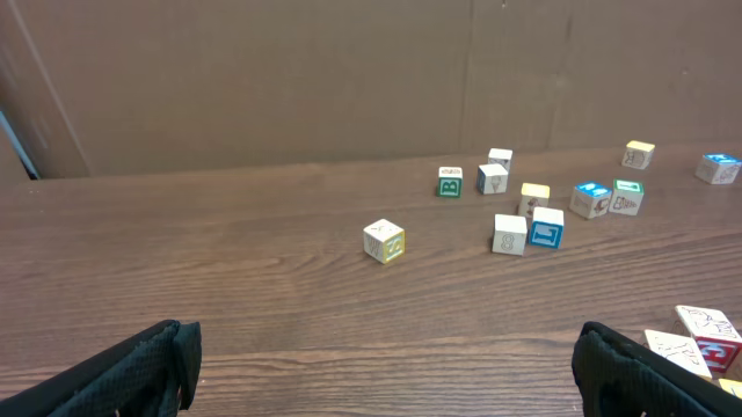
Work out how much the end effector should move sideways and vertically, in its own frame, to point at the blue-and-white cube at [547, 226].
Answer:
Right by 17.8 cm / down by 11.1 cm.
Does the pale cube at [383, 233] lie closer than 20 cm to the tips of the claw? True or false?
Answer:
False.
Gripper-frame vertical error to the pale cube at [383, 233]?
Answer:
Down by 11.6 cm.
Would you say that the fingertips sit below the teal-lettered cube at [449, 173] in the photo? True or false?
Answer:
True.
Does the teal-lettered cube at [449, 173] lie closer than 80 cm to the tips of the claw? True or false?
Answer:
True.
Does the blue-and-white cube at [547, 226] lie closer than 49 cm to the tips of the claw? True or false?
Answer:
True.
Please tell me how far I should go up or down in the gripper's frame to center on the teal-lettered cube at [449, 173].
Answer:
Down by 10.1 cm.
